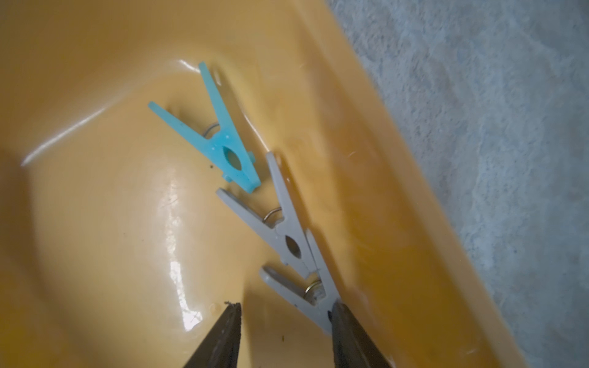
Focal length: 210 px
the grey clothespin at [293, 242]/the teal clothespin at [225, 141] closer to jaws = The grey clothespin
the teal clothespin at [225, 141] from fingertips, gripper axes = 2.8 cm to the left / 6.6 cm up / 2.9 cm forward
